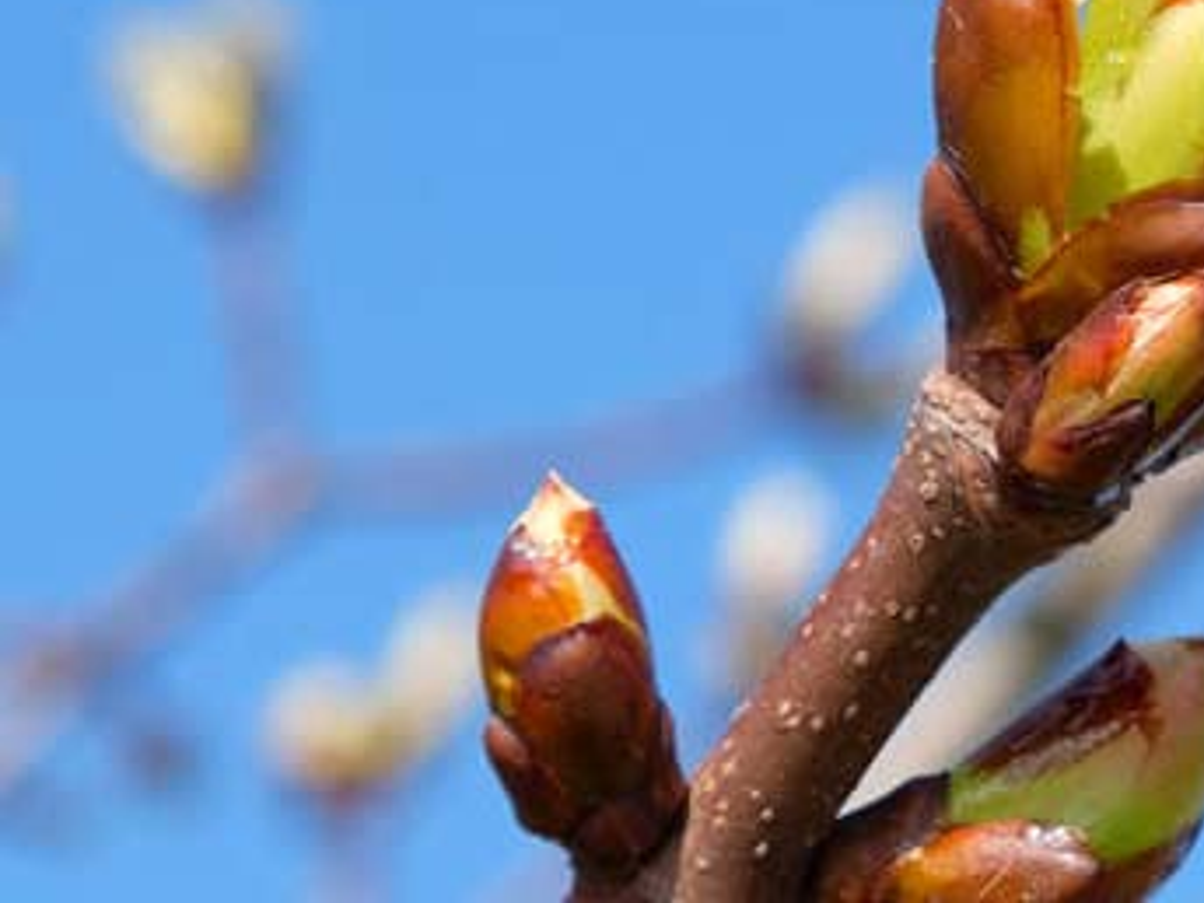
- the reddish brown scale @ <1188, 246> camera range (millimeters): 185
- the bud on background twig @ <575, 691> camera range (millimeters): 195
- pixel <936, 432> camera range (millimeters): 189
- pixel <992, 264> camera range (millimeters): 191
- pixel <1055, 183> camera range (millimeters): 190
